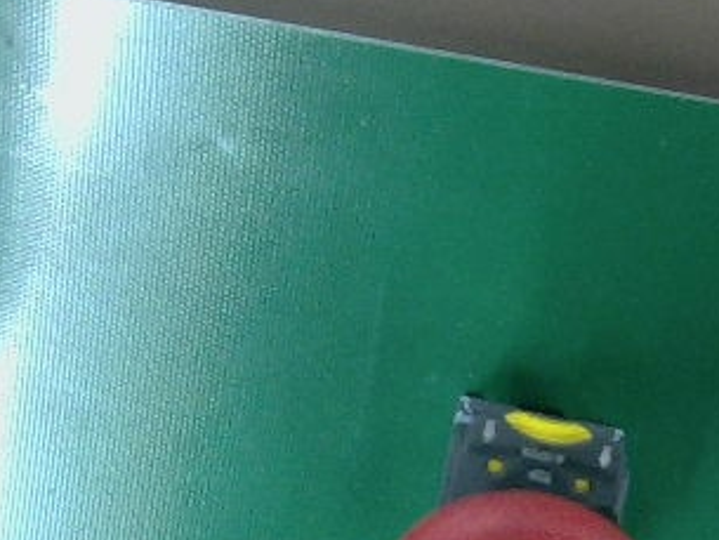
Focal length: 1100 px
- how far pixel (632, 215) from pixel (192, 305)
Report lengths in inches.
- 3.3 inches.
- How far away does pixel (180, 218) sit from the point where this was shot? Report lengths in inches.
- 8.2 inches.
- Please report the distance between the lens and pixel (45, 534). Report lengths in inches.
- 8.5 inches.
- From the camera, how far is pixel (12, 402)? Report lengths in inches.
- 8.5 inches.
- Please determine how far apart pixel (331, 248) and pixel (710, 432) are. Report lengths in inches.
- 3.1 inches.
